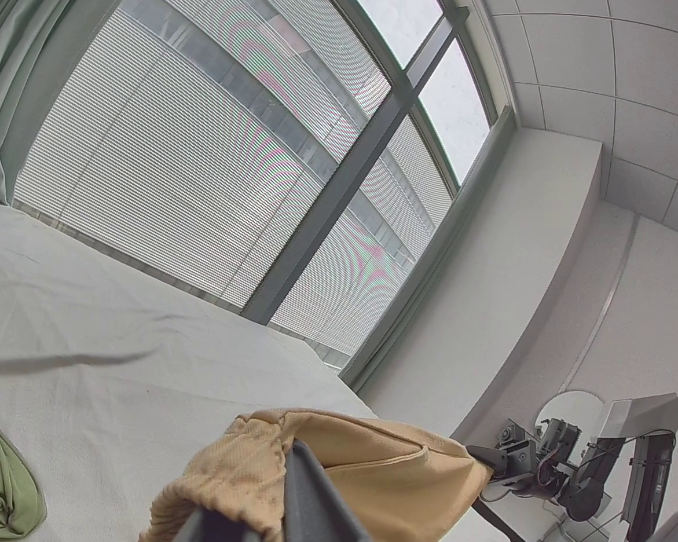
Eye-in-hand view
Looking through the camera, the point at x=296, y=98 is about 4.3ft away.
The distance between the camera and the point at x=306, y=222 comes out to 5.3ft.
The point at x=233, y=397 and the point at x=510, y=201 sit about 8.1ft from each other.
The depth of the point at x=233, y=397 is 2.2ft.
